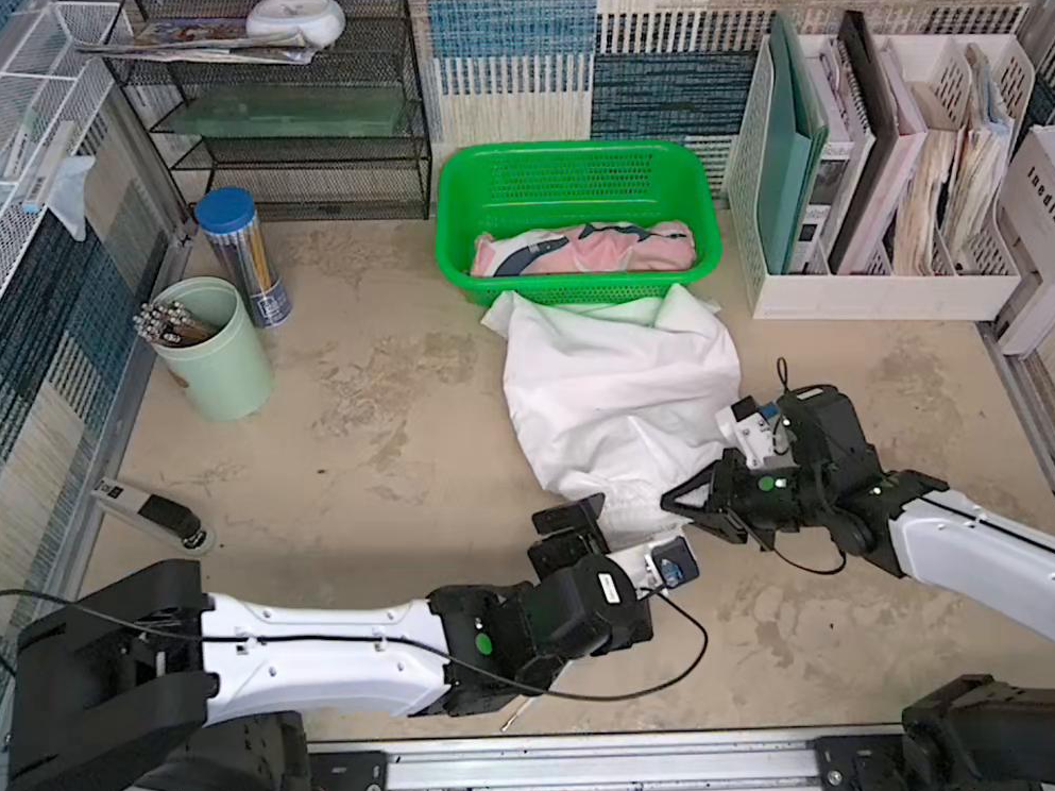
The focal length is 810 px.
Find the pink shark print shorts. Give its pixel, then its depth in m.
(601, 246), 1.072 m
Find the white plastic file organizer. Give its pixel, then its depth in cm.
(919, 217), 101.1 cm
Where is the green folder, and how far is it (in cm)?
(793, 147), 87.8 cm
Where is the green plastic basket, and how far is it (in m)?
(595, 221), 1.098 m
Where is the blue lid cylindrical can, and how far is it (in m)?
(226, 216), 0.941 m
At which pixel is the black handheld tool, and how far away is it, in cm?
(177, 519), 87.2 cm
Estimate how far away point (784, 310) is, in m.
1.07
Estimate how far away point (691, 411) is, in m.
0.93
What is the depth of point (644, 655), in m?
0.82
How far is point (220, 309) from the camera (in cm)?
94.4
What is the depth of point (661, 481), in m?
0.86
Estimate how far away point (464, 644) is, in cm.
58.3
